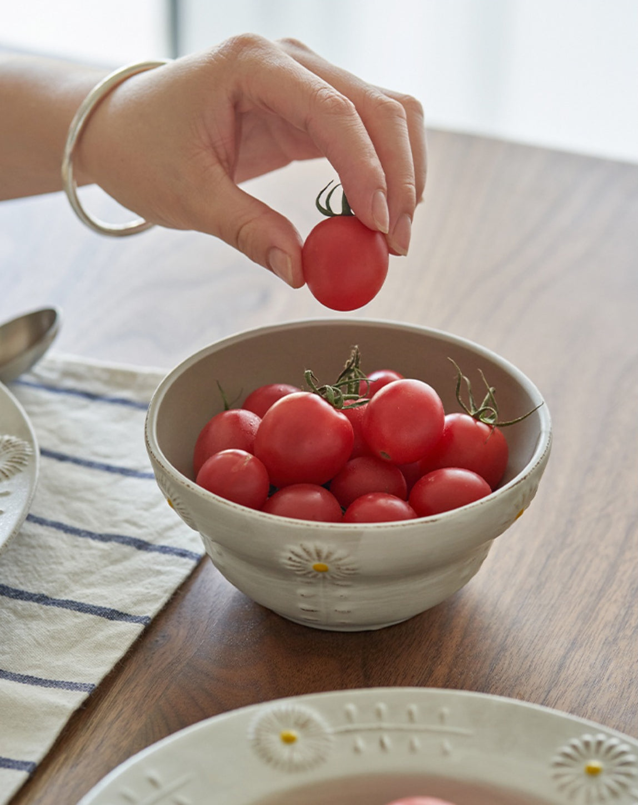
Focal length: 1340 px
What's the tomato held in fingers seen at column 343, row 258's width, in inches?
1.2 in.
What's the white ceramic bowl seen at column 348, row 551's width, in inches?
4.9 in.
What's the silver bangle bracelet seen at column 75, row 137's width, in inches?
2.6 in.
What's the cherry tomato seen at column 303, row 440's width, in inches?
1.3 in.
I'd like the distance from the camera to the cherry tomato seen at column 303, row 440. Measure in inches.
17.2 in.
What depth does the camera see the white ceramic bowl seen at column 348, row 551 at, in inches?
16.0 in.
